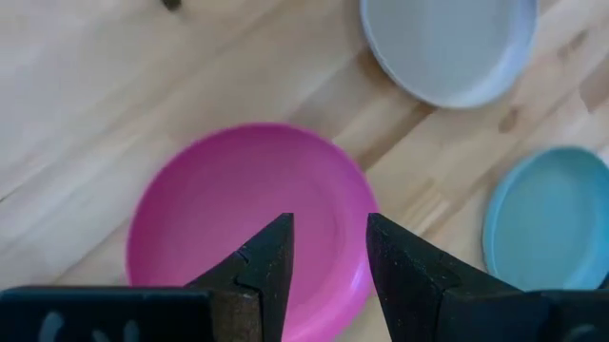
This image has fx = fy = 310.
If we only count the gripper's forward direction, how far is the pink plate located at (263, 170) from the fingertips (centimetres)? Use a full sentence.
Only counting the approach direction, the pink plate located at (263, 170) is forward of the fingertip plane by 13.9 cm.
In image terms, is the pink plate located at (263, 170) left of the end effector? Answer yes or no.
Yes
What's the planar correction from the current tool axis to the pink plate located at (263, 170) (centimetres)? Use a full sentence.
The in-plane displacement from the gripper axis to the pink plate located at (263, 170) amounts to 4.6 cm left and 2.7 cm down.
